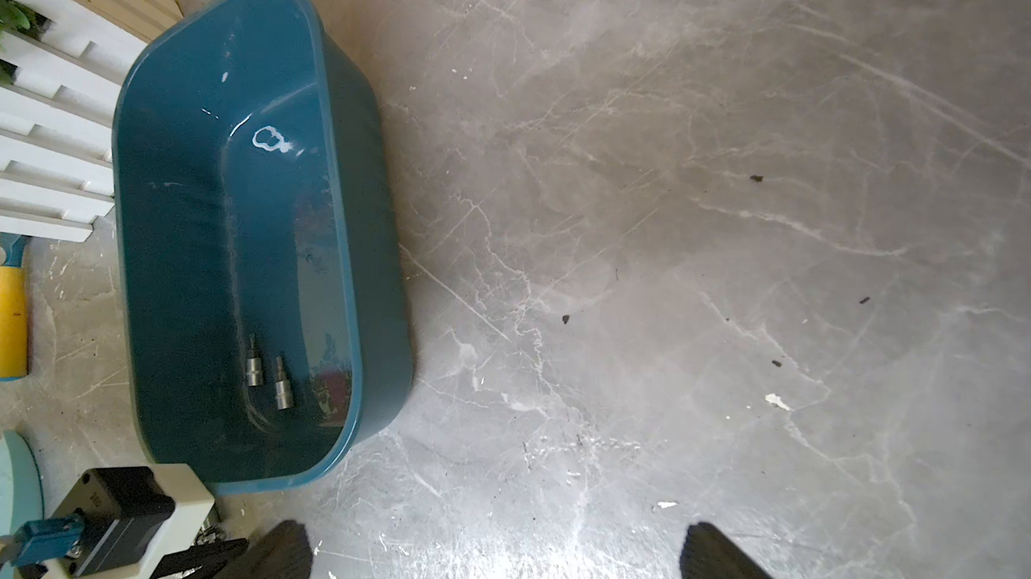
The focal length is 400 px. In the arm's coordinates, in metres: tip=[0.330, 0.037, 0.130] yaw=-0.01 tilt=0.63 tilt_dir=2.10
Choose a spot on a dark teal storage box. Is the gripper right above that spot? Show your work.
Dark teal storage box: pixel (251, 187)
Spot straight below the gripper: (571, 431)
Gap right in the image ≈ -0.228 m
Gap up in the image ≈ 0.148 m
Image right, in the arm's axes = (cos(yaw), sin(yaw)) = (cos(-0.01), sin(-0.01)) = (1.000, -0.010)
Image up, in the arm's axes = (-sin(yaw), cos(yaw)) = (0.010, 1.000)
Move = gap right · image right + gap up · image up = -0.228 · (1.000, -0.010) + 0.148 · (0.010, 1.000) = (-0.227, 0.150) m
New position = tip + move = (0.330, 0.037) + (-0.227, 0.150) = (0.103, 0.187) m
Length of the move = √((-0.227)² + 0.150²) = 0.272 m
Lined up (within 0.02 m)? 0.272 ≥ 0.02, so no
